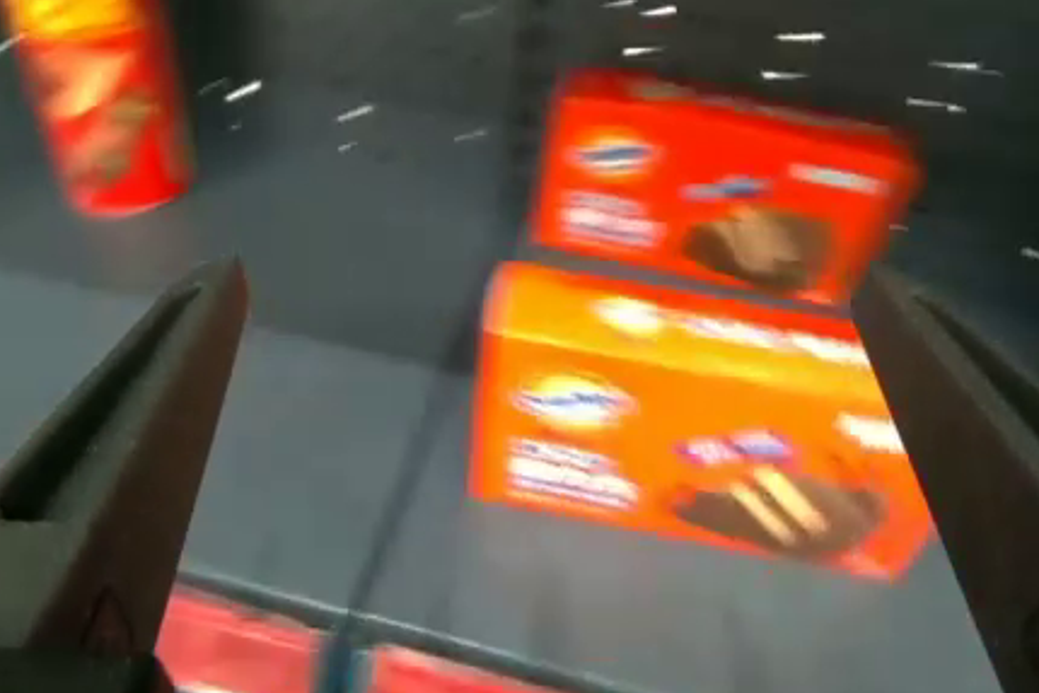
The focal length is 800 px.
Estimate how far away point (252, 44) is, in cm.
49.1
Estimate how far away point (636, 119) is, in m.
0.435
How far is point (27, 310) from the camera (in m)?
0.401
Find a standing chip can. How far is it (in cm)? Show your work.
Position in the image: (93, 54)
Edge pixels: (17, 54), (157, 9)
Apparent size = √((157 - 17)² + (54 - 9)²) = 147 px
True size ≈ 7.4 cm
Distance from the camera = focal length · true size / apparent size = 800 · 7.4 / 147 = 40.3 cm
